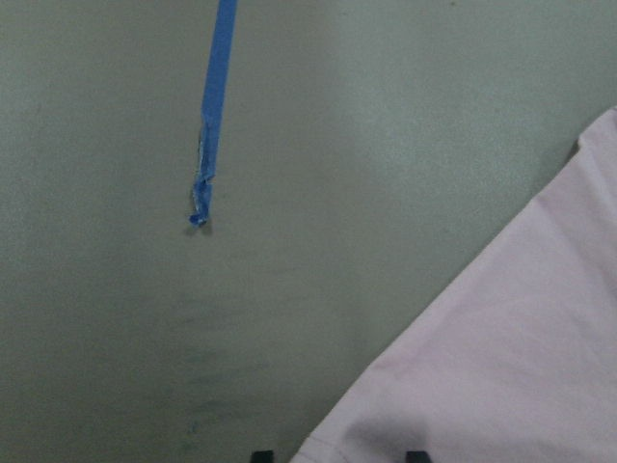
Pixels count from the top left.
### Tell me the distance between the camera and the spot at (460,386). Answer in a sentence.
In this image, the depth of the spot at (460,386) is roughly 167mm.

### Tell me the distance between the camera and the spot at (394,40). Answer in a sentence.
In this image, the depth of the spot at (394,40) is roughly 232mm.

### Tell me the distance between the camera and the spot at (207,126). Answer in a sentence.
In this image, the depth of the spot at (207,126) is roughly 208mm.

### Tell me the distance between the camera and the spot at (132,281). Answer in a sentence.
In this image, the depth of the spot at (132,281) is roughly 179mm.

